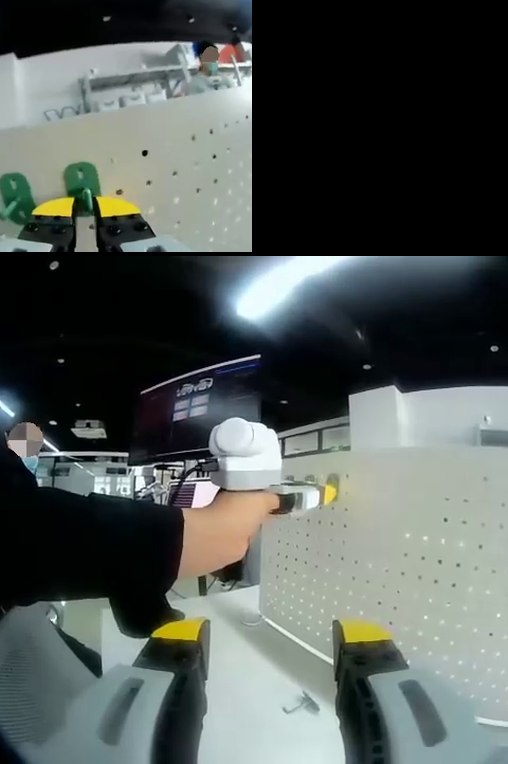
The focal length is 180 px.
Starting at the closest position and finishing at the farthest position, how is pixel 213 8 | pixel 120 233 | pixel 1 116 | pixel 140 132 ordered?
1. pixel 120 233
2. pixel 140 132
3. pixel 1 116
4. pixel 213 8

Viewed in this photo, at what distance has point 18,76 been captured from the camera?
219.5 centimetres

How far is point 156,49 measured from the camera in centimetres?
285.6

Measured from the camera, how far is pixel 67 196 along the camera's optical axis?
0.12m

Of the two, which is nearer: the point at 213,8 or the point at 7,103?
the point at 7,103

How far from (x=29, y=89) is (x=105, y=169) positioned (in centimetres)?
263.9

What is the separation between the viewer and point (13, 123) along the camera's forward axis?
200.5cm

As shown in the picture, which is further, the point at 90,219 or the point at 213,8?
the point at 213,8

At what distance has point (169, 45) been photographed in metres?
2.94

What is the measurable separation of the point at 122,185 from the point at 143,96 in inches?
83.02

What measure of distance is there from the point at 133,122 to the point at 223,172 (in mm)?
122

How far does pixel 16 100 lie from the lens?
2040 mm

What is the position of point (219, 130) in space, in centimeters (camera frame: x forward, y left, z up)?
(16.9, -10.2, -0.6)

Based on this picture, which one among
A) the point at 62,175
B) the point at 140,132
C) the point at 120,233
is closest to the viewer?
the point at 120,233

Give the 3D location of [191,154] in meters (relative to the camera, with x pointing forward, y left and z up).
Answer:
(0.155, -0.062, -0.026)

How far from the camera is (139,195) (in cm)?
13.7

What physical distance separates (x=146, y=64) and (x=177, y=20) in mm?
982

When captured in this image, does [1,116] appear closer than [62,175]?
No

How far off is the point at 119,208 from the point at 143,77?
8.076 feet

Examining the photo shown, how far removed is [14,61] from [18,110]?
0.79m

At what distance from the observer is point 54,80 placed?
7.851ft

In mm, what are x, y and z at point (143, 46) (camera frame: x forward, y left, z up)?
(2803, -358, 1327)

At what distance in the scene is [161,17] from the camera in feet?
7.78
